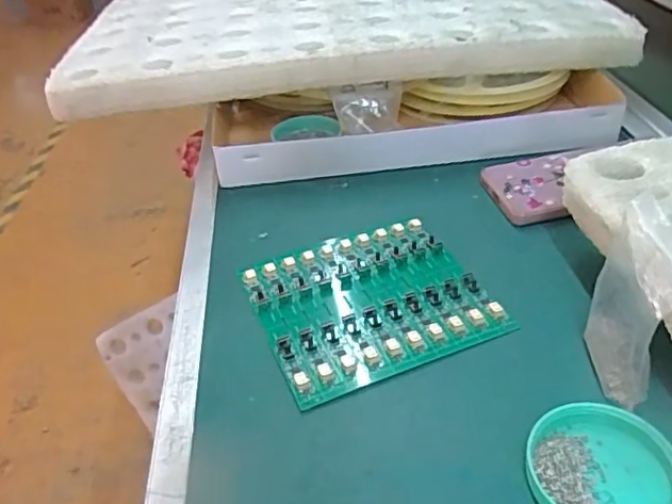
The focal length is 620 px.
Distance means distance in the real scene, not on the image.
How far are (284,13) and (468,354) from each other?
1.496ft

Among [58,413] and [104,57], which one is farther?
[58,413]

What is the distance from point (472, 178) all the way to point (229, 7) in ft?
1.227

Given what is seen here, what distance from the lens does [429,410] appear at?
324 mm

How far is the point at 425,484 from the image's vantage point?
29.0 cm

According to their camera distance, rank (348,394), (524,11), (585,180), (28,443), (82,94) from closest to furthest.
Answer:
1. (348,394)
2. (585,180)
3. (82,94)
4. (524,11)
5. (28,443)

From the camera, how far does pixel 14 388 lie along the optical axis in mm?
1426

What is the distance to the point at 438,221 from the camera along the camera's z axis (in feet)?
1.513

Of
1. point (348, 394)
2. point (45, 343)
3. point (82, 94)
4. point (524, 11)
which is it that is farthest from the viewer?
point (45, 343)

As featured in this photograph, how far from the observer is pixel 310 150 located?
19.77 inches

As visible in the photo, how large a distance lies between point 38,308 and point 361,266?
143.5cm

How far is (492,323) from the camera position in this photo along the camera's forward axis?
1.213 ft

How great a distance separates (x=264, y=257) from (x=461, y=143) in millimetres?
195

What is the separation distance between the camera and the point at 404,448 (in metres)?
0.308

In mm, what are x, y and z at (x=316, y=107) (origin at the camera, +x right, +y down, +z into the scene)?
(-19, -142, 601)

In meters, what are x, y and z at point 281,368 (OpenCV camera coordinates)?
(-0.031, 0.067, 0.357)

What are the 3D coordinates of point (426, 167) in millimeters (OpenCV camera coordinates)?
(78, -73, 528)

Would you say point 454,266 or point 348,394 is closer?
point 348,394

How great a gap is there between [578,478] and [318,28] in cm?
46.9

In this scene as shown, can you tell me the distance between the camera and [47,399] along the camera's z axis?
4.488 ft

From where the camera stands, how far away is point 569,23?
561mm

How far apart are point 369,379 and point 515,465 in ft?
0.299

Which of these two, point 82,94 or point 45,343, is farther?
point 45,343
